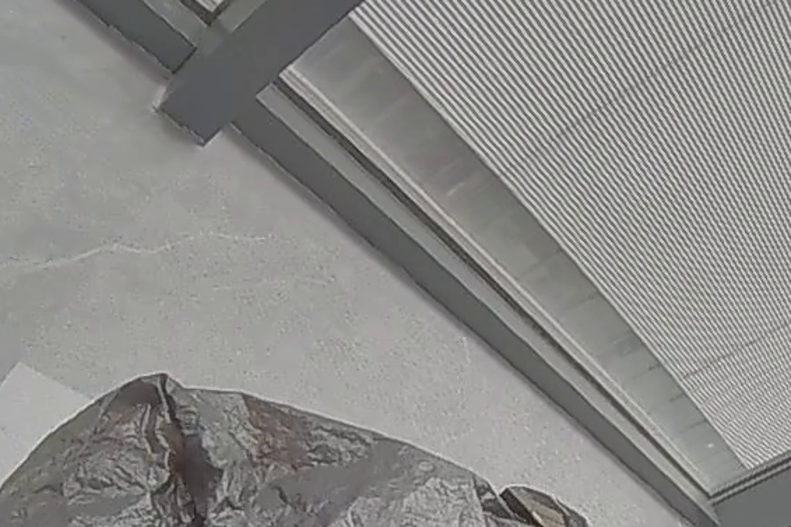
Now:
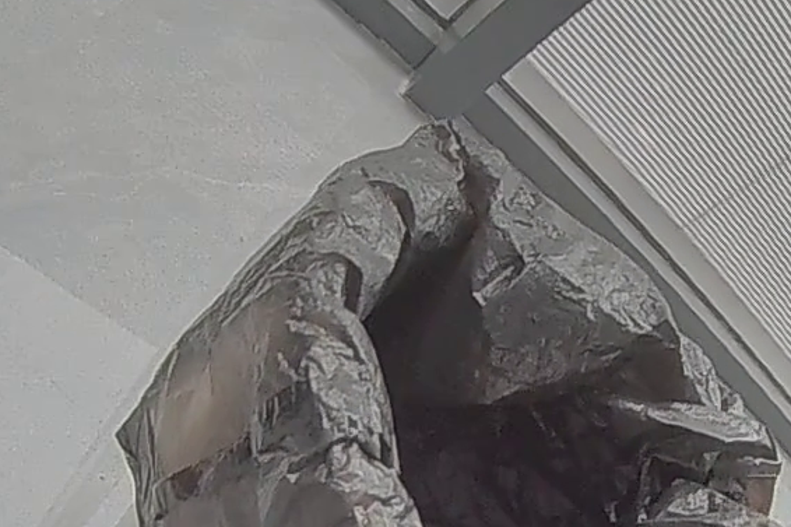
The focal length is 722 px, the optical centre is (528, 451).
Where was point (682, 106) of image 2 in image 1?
[476, 103]
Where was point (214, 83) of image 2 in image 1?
out of view
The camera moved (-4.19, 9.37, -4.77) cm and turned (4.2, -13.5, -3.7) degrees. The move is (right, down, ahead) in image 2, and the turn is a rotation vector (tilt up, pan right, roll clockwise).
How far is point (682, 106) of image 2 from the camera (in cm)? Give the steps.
Same point in image 1: (476, 103)
Lens distortion: too large to triangulate
Depth by eye ≈ 84.5 cm
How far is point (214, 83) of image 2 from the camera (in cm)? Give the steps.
Same point in image 1: out of view, so can't triangulate
Depth by eye ≈ 50.3 cm
